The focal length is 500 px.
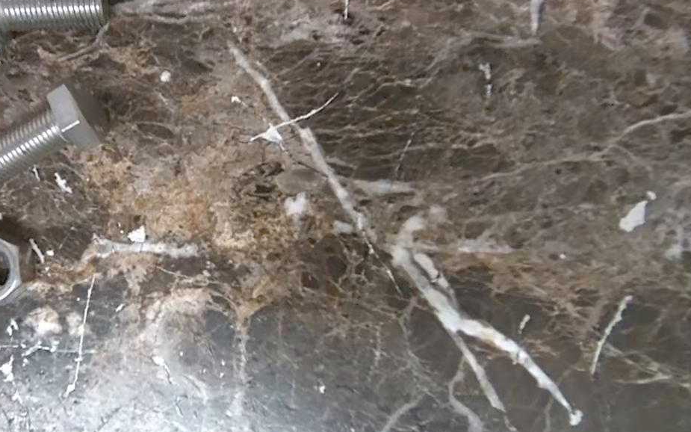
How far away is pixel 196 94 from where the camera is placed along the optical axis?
0.606 feet

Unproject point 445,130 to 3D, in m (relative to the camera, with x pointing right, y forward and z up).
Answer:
(0.033, 0.197, 0.029)

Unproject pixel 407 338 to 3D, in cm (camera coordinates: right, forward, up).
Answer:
(1.9, 19.6, -4.1)

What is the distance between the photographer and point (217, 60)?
7.31 inches

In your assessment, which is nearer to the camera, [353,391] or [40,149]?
[40,149]

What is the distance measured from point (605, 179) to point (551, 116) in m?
0.03

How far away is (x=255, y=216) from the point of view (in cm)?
18.8

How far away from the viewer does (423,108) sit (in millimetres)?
196

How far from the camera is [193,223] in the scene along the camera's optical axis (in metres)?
0.18

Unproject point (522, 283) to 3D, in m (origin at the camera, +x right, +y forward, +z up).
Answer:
(0.058, 0.201, -0.022)

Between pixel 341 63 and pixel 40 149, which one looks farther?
pixel 341 63

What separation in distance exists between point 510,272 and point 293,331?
7.8 cm

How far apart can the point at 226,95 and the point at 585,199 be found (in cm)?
13.0

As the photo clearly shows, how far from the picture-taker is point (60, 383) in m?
0.18

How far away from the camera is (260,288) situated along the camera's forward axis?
0.618 ft

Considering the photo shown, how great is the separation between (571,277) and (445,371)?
5.2 centimetres

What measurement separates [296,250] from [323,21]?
0.08 m

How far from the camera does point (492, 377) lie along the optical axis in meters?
0.20

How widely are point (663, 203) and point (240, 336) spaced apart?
0.15m

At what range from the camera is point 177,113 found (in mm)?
184
